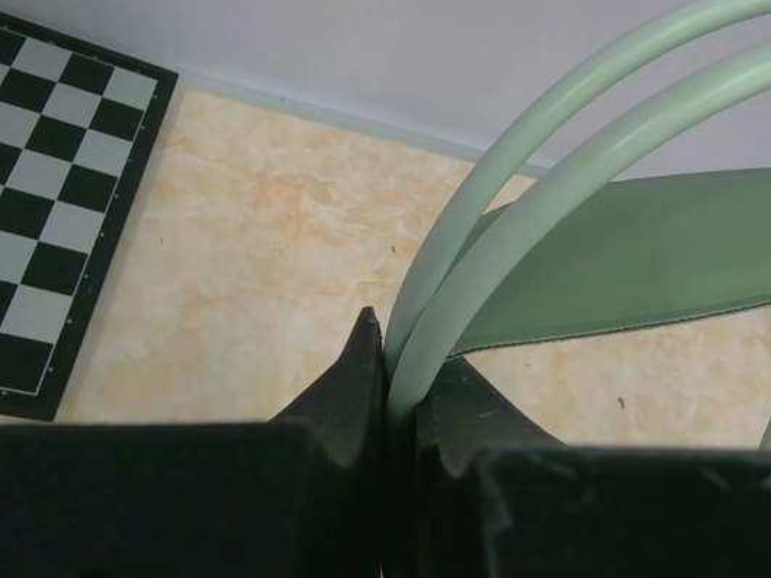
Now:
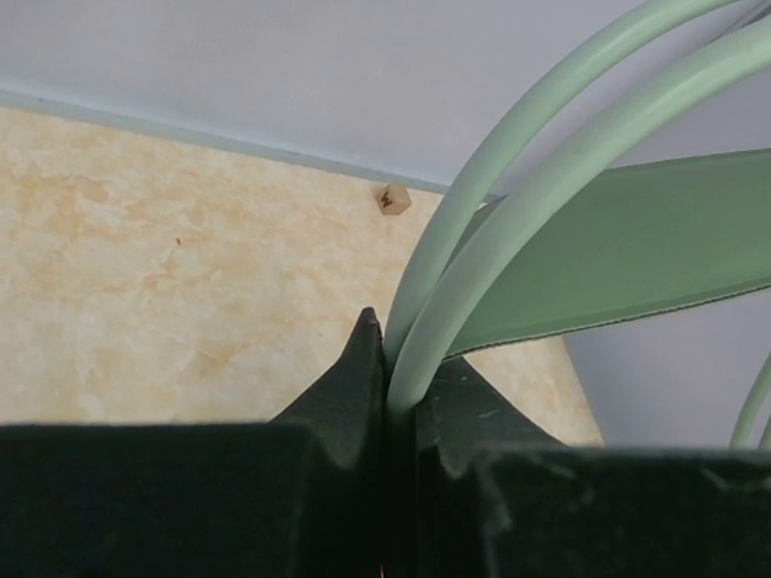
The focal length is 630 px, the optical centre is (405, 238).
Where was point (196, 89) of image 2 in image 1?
[426, 92]
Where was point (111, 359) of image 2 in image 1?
[316, 363]
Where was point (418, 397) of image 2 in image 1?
on the gripper
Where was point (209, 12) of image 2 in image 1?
[447, 14]
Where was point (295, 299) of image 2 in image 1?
hidden
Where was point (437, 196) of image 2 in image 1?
hidden
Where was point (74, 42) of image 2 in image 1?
[316, 45]
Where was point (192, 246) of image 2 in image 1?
[406, 255]
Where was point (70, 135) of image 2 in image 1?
[304, 135]
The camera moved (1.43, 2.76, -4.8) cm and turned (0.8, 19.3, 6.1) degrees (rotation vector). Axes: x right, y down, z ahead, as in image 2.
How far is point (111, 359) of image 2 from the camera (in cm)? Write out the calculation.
Same point in image 1: (316, 363)
Lens distortion: small
Without the rotation = (316, 363) rotated by (-0.8, -19.3, -6.1) degrees = (96, 409)
Parallax in y = 409 - 359 = 50 px
Pixels from centre = 409 - 238 = 171 px
Depth = (focal length * move down - pixels from centre * move ahead) / parallax = (630 * 2.76 - 171 * (-4.8)) / 50 = (1738.8 - (-820.8)) / 50 = 2559.6 / 50 = 51.2 cm
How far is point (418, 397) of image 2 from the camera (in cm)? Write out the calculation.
Same point in image 1: it moves with the camera, so can't triangulate
Depth ≈ 9.7 cm
